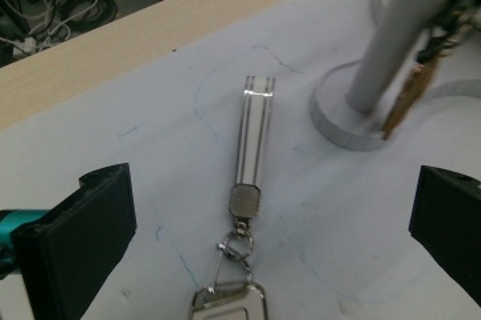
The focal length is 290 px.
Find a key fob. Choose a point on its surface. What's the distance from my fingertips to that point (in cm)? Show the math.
Where the fingertips would meet: at (268, 179), depth: about 11.4 cm
Key fob: at (239, 304), depth: about 13.0 cm
Ahead = object depth - fingertip depth = 13.0 - 11.4 = 1.6 cm
Right of the fingertips: about -1.1 cm
Down from the fingertips: about 5.8 cm
Straight-line distance = sqrt(ahead^2 + right^2 + down^2) = sqrt(1.6^2 + (-1.1)^2 + 5.8^2) = 6.1 cm
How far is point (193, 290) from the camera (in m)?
0.15
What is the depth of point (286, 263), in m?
0.15
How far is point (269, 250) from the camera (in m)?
0.15
